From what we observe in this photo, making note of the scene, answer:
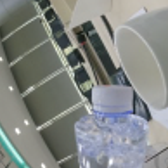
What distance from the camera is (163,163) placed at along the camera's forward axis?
0.319 metres

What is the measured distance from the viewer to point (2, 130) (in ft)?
10.199

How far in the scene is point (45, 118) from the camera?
5.154 m

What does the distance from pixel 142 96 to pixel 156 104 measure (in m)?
0.024

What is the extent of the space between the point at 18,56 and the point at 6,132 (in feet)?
10.660

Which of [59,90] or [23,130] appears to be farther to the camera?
[59,90]

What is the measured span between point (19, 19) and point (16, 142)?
16.166 feet

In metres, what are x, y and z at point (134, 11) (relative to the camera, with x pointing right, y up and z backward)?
(0.089, 0.150, -0.263)

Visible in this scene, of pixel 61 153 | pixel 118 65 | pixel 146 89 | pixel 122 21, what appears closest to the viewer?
pixel 146 89

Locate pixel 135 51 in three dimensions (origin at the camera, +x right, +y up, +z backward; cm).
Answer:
(5.4, 3.8, -15.6)

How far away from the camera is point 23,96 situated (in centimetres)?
529.6

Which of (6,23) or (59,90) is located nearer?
(59,90)

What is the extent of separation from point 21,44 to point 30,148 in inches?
152.90

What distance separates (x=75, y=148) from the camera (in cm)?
495.7

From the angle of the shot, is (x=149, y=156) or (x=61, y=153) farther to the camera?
(x=61, y=153)

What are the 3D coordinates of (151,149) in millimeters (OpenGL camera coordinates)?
(218, -209, -423)

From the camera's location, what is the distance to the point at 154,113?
41.0 centimetres

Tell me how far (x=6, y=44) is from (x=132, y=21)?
665.5 cm

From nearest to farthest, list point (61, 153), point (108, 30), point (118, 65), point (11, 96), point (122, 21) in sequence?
1. point (122, 21)
2. point (108, 30)
3. point (118, 65)
4. point (11, 96)
5. point (61, 153)

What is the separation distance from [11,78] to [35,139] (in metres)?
2.387

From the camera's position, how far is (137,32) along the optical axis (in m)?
0.097

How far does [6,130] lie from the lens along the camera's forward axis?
3.268 m

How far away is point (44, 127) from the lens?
512.3 cm
